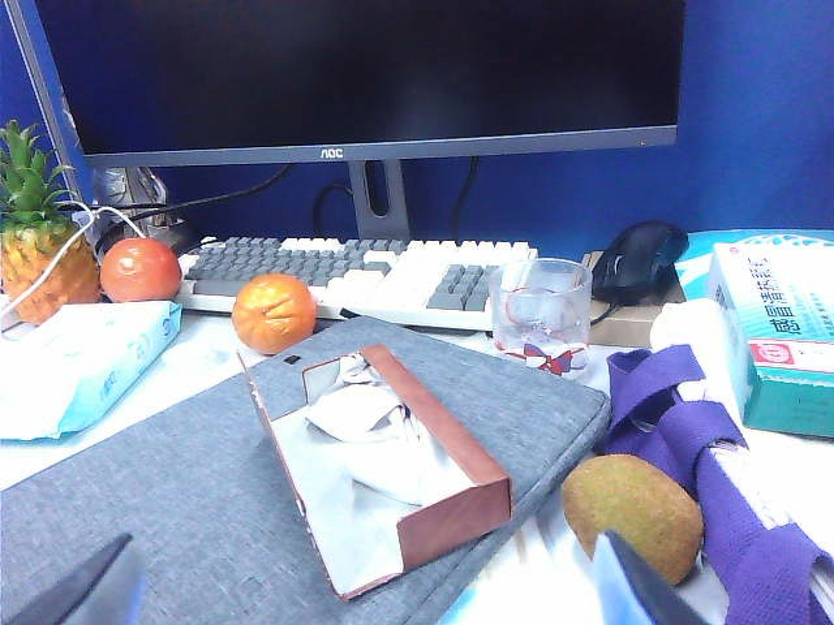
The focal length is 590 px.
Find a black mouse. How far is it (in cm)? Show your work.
Position in the image: (636, 258)
Edge pixels: (613, 241), (669, 291)
Size in pixels = √((669 - 613)² + (291 - 241)²) = 75 px
Physical size ≈ 6.6 cm
Distance from the camera = focal length × physical size / size in pixels = 590 × 6.6 / 75 = 51.9 cm
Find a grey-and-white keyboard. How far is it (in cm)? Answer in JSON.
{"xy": [366, 274], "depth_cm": 62.9}
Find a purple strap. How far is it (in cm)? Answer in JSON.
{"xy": [692, 448], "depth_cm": 30.6}
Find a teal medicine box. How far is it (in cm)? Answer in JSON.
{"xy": [777, 340], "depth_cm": 31.7}
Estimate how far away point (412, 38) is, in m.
0.50
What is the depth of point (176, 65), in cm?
58.4
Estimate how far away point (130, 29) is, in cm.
58.1
